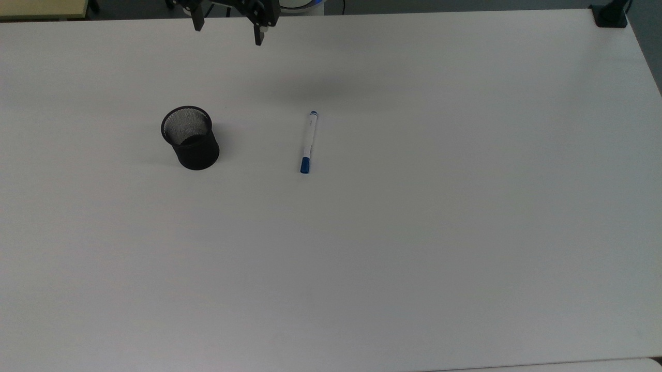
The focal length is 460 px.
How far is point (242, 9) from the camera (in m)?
0.609
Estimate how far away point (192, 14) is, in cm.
65.1
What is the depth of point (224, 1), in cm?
61.4
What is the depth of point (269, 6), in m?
0.600
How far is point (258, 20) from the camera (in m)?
0.627
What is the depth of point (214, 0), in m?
0.618
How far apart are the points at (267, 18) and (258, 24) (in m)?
0.018
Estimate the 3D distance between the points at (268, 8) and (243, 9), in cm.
3.4
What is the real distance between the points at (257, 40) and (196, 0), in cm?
9.5
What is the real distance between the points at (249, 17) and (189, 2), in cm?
8.6
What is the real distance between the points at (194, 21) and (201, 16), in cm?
1.9
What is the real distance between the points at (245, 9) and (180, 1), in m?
0.103
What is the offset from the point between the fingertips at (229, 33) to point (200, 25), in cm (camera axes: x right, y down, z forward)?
-4.2, -1.1, -0.3
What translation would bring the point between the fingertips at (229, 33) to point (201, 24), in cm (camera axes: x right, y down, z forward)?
-4.1, -1.4, 0.1
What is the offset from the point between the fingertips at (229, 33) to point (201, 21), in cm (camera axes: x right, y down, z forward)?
-4.1, -1.7, -0.1
